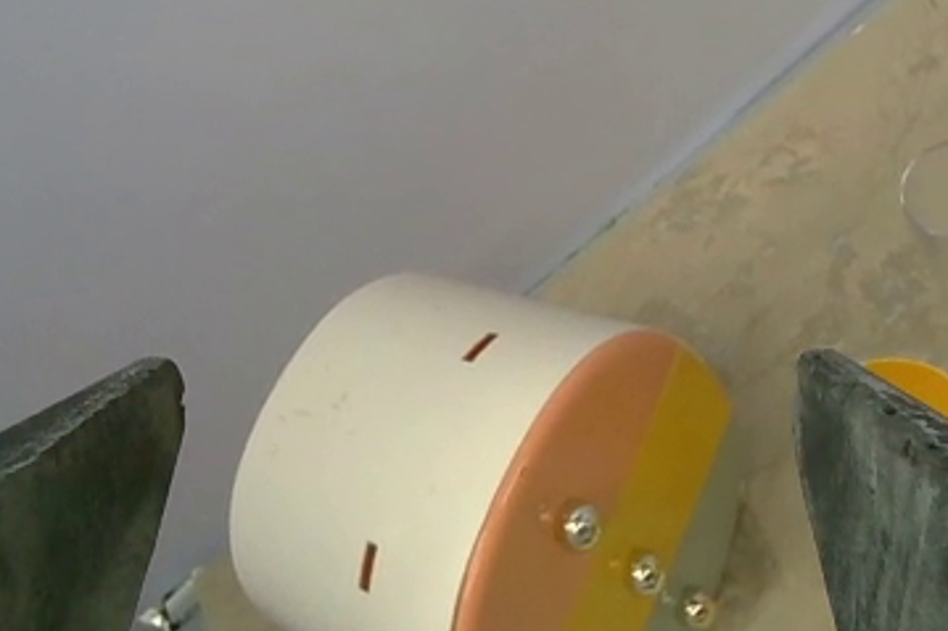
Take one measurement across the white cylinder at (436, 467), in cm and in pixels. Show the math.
True span ≈ 27.3 cm
Edges: (280, 374), (704, 628)
Apparent span = sqrt((704 - 280)^2 + (628 - 374)^2) = 494 px
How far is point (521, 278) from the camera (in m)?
0.837
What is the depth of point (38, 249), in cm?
62.9
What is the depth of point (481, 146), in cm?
74.6
